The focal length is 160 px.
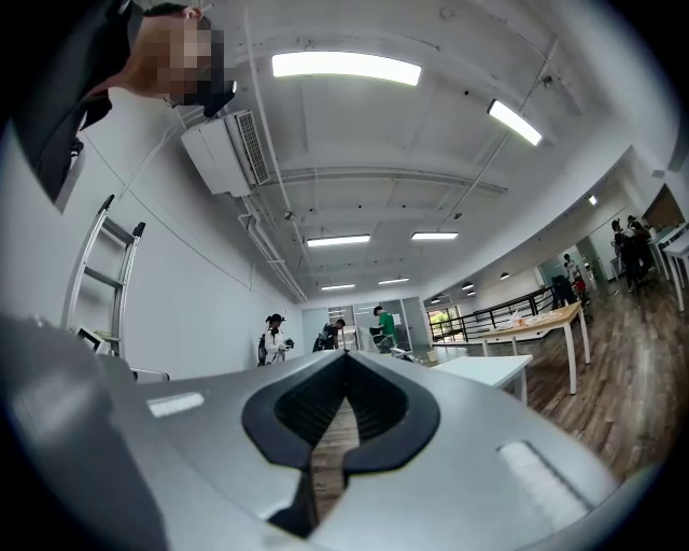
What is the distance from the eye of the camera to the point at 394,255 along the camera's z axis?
583.3cm

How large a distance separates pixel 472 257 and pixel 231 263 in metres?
5.97

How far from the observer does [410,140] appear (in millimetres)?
1907

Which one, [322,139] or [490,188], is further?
[490,188]

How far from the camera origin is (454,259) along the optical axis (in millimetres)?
4904

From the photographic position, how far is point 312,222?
3.50m

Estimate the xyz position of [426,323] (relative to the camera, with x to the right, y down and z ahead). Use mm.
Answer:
(2971, 2017, 5691)

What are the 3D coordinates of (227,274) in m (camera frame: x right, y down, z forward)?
(-1.974, 0.067, 2.268)

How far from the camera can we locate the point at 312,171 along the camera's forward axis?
212.7 centimetres

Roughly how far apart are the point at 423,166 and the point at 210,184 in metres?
3.18

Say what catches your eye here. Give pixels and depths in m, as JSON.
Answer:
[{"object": "white table", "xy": [487, 368], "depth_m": 0.672}]

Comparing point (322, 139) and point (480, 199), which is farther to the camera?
point (480, 199)

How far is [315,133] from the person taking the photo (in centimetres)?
172.6

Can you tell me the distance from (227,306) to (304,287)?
439.9cm

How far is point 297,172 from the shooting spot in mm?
2107

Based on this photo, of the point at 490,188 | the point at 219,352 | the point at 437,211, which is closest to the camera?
the point at 219,352

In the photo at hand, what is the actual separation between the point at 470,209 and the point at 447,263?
2308mm

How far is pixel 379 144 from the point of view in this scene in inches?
77.54
